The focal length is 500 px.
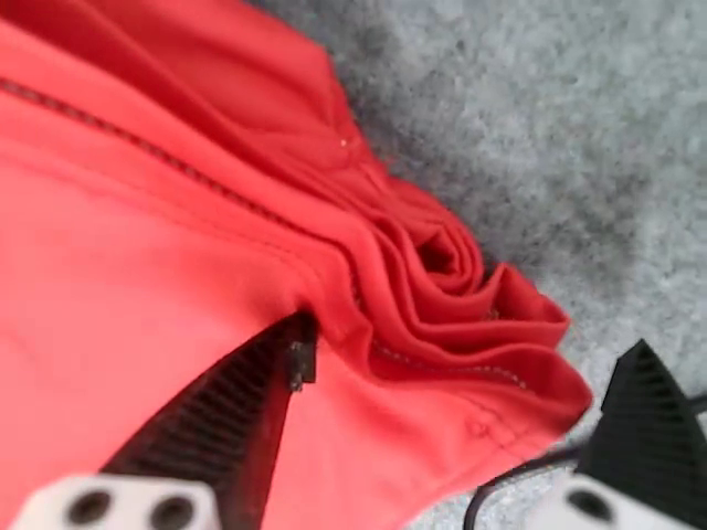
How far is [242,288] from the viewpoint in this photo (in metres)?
0.123

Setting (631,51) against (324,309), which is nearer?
(631,51)

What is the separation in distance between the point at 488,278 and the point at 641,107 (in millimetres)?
47

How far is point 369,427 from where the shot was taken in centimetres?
13.4

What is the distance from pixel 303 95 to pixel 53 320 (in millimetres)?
91

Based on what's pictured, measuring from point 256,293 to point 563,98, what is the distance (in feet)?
0.264

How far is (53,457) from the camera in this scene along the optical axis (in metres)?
0.160

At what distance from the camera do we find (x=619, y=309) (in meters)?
0.121

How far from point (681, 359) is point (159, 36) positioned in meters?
0.142

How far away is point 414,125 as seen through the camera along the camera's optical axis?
10.6cm

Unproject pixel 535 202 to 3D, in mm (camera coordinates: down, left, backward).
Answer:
(-12, -42, -111)

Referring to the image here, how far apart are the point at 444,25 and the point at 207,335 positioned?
92 mm

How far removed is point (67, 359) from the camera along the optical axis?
14.1 cm

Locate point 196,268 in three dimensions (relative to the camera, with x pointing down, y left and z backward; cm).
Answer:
(0.3, 3.7, -12.2)

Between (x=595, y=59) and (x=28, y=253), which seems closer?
(x=595, y=59)

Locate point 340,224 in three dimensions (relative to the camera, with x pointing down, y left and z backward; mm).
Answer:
(-7, 1, -109)

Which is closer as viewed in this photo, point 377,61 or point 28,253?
point 377,61

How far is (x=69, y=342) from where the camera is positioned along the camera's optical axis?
5.44 inches

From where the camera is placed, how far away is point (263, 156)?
10.6cm

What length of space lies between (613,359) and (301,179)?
3.59 inches

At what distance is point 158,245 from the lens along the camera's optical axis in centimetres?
12.1
